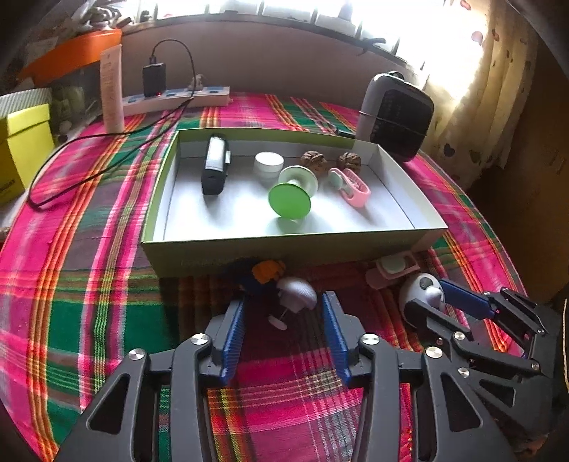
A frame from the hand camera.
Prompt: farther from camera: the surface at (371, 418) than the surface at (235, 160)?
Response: no

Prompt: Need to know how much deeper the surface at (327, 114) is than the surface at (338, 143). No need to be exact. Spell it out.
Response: one hundred seventy-three millimetres

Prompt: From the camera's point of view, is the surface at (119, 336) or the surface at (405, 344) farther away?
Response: the surface at (405, 344)

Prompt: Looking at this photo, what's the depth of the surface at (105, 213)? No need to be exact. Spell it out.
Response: one hundred forty-four millimetres

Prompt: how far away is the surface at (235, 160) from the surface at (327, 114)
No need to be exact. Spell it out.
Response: three hundred two millimetres

